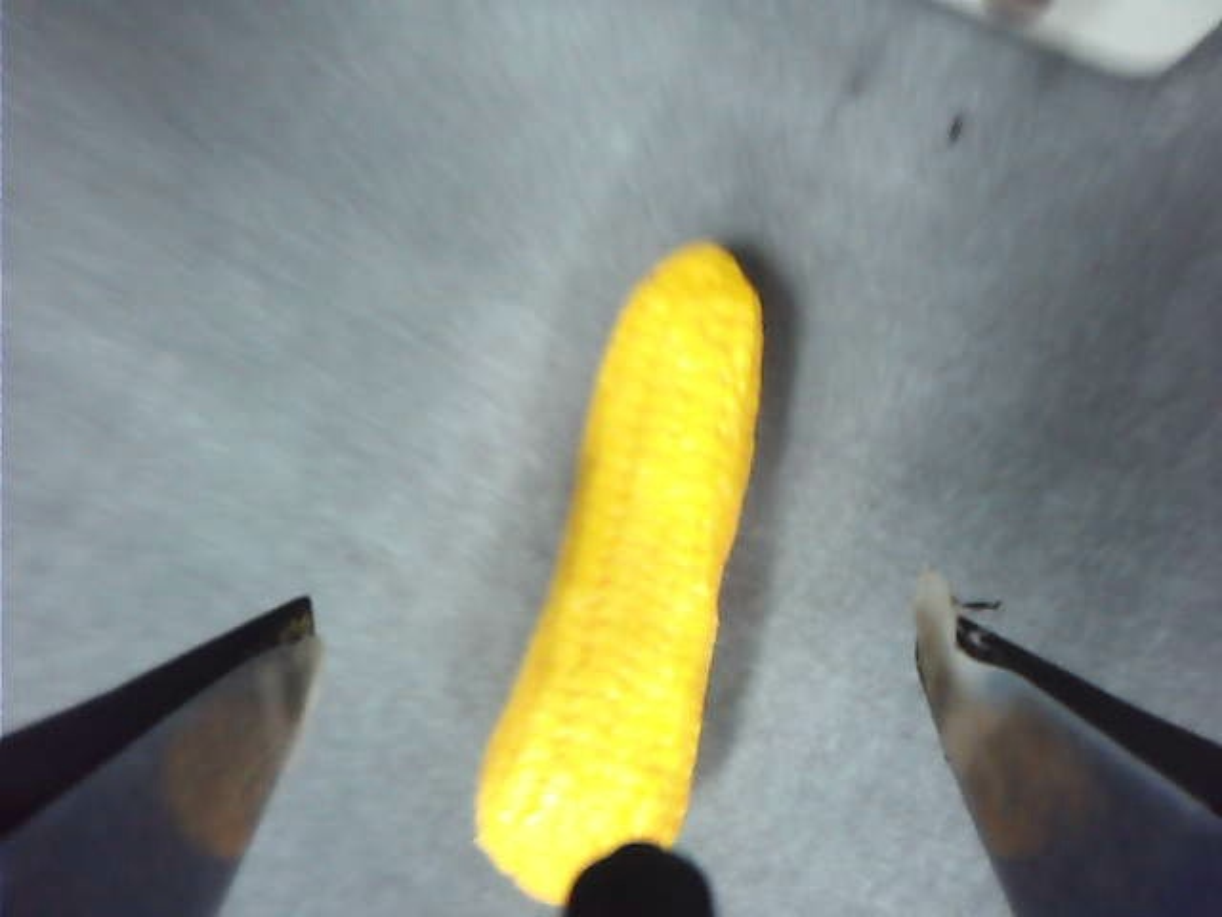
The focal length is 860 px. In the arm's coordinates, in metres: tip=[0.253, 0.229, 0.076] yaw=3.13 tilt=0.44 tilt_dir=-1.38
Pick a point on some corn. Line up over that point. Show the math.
Corn: at (640, 554)
Spot straight below the gripper: (639, 601)
Gap right in the image ≈ 0.000 m
Gap up in the image ≈ 0.009 m
Image right, in the arm's axes = (cos(yaw), sin(yaw)) = (cos(3.13), sin(3.13)) = (-1.000, 0.012)
Image up, in the arm's axes = (-sin(yaw), cos(yaw)) = (-0.012, -1.000)
Move = gap right × image right + gap up × image up = 0.000 × (-1.000, 0.012) + 0.009 × (-0.012, -1.000) = (0.000, -0.009) m
Goal = tip + move = (0.253, 0.229) + (0.000, -0.009) = (0.253, 0.220) m
Length of the move = √(0.000² + (-0.009)²) = 0.009 m
Lined up before moving (within 0.02 m)? 0.009 < 0.02, so yes
